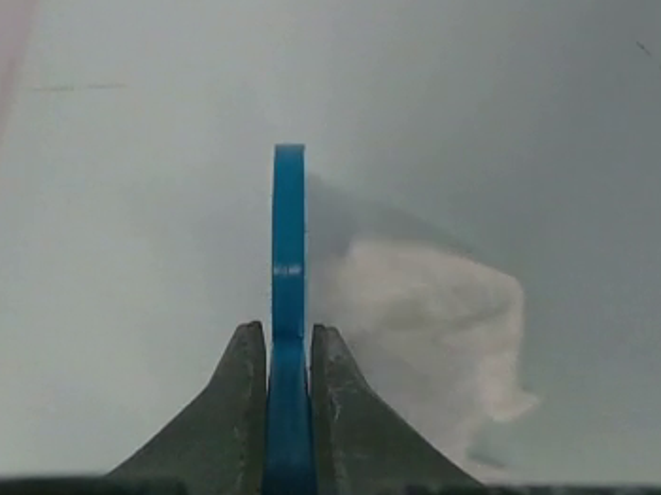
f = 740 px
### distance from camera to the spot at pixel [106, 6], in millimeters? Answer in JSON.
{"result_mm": 313}

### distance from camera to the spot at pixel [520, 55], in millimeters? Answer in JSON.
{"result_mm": 226}

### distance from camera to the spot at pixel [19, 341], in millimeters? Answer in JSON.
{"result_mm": 345}

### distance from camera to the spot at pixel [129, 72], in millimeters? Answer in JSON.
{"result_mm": 307}

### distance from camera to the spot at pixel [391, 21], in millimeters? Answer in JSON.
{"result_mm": 247}

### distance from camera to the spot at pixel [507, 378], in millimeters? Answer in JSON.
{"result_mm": 231}

